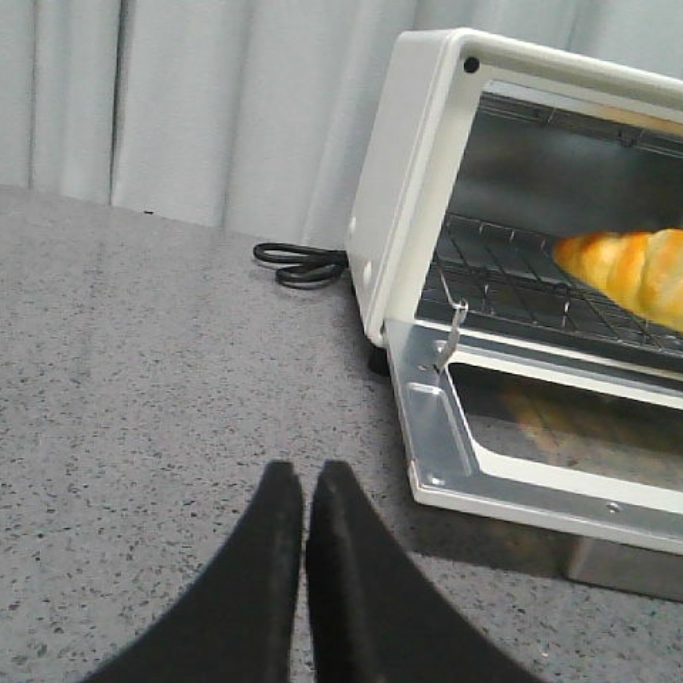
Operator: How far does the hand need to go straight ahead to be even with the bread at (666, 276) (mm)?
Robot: 272
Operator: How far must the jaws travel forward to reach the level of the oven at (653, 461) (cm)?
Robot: 25.3
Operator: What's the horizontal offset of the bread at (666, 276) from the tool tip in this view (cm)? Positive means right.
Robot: 20.0
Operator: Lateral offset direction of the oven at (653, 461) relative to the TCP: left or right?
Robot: right
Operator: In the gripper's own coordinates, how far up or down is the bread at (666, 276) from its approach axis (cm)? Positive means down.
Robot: 4.6
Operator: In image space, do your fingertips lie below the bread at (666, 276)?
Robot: yes
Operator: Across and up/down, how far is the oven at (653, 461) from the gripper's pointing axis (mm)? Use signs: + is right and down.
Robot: [202, 152]
